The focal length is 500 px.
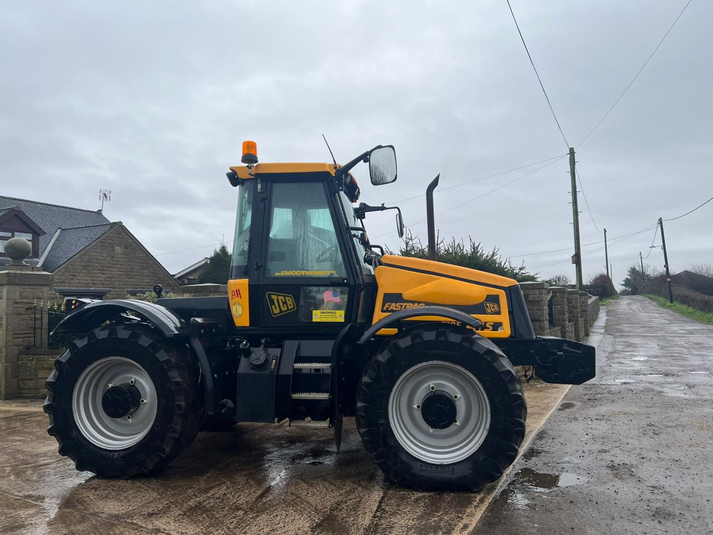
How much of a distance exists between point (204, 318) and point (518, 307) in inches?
107

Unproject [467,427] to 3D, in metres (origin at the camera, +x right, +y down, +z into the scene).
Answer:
(0.82, 1.18, 3.69)

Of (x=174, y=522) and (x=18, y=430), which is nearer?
(x=174, y=522)

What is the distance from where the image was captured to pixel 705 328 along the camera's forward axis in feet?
61.5

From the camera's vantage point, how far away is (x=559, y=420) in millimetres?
5652

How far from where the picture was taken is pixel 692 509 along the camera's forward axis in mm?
3184

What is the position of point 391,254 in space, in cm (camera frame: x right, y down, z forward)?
(34, -12, 483)

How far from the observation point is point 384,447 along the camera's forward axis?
3.59 metres

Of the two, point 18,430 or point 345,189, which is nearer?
point 345,189

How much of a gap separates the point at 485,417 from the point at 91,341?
312 centimetres

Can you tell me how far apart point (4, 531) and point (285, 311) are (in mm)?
2280

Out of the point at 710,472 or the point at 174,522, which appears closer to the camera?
the point at 174,522

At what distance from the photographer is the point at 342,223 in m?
4.23

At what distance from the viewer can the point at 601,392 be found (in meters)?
7.18

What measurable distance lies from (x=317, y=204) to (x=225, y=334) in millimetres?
1429

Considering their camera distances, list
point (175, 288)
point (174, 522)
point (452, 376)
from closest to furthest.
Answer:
point (174, 522) < point (452, 376) < point (175, 288)

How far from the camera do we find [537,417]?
19.1 feet

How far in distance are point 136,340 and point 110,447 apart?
34.2 inches

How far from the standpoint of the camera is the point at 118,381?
4148 mm

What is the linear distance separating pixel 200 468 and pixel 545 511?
2703 millimetres

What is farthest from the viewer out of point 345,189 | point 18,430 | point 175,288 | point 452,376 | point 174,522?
point 175,288

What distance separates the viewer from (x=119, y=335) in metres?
3.98

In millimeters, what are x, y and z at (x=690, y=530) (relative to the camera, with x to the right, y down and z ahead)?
(1934, 1522, 2896)
